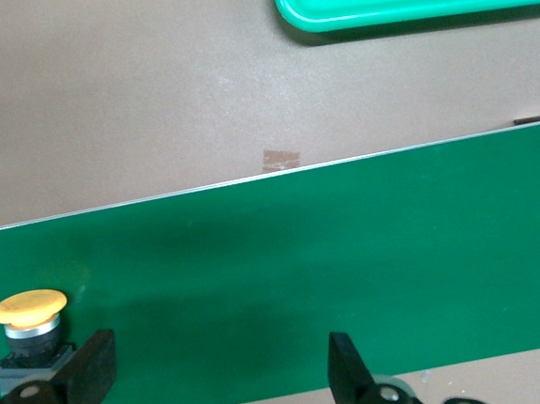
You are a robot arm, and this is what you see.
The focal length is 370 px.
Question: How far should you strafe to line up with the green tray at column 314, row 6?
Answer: 62 mm to the right

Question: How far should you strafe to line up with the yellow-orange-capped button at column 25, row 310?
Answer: 123 mm to the left

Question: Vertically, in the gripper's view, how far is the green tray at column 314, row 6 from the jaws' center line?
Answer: 199 mm up

